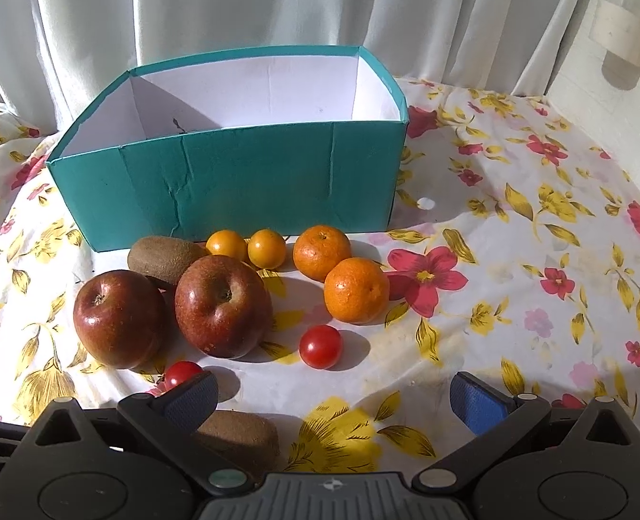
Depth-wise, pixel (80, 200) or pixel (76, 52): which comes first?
pixel (80, 200)
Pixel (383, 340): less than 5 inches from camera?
no
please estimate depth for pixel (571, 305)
around 10.6 inches
